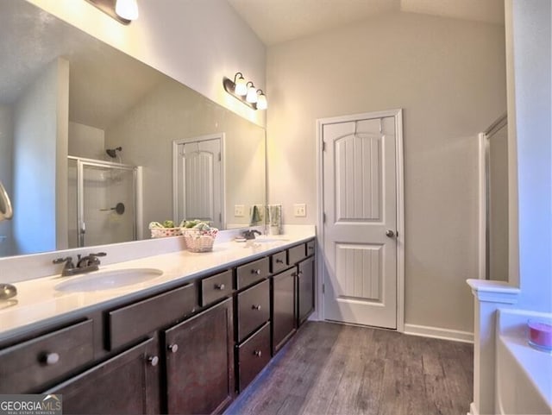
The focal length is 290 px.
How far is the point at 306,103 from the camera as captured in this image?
288 centimetres

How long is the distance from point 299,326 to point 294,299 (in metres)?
0.25

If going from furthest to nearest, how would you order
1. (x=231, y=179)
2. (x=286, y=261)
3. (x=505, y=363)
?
(x=231, y=179), (x=286, y=261), (x=505, y=363)

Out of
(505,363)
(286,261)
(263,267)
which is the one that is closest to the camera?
(505,363)

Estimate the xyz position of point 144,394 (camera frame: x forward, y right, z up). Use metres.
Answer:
(0.98, -0.45, -0.64)

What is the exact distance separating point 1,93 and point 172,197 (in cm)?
93

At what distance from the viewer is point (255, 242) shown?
7.70 ft

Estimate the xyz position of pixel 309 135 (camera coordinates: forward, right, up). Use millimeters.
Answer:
(2855, 332, 715)

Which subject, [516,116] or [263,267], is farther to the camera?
[263,267]

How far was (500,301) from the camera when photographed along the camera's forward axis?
134cm

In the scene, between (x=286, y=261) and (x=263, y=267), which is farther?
(x=286, y=261)

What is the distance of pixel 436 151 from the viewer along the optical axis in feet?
7.94

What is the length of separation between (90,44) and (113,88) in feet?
0.70

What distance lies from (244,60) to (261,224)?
5.16 feet

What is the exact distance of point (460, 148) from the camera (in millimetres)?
2350

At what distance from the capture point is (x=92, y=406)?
82 cm

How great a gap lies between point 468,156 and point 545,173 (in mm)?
1131

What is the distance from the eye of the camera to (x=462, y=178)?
235 cm

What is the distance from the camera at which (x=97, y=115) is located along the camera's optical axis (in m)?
1.42

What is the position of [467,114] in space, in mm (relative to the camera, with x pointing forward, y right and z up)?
(2330, 1564, 759)

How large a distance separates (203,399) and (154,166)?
126cm

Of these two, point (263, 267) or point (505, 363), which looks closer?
point (505, 363)

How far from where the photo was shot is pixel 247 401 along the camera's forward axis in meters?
1.62
